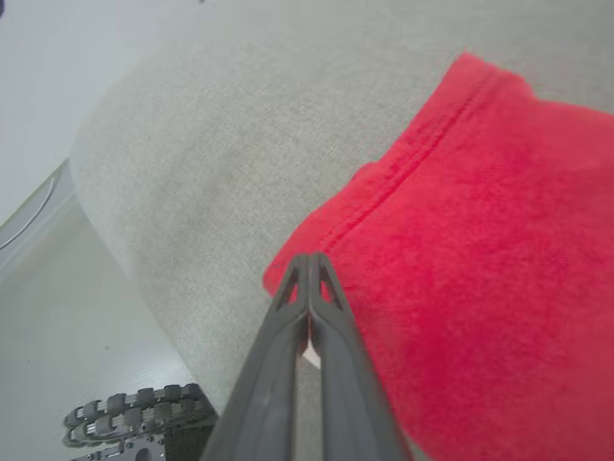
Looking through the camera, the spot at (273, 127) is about 24.7 cm away.
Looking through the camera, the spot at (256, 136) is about 25.1 cm away.
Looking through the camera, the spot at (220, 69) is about 31.8 cm away.
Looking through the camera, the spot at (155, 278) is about 23.4 cm away.
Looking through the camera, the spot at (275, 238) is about 20.3 cm away.
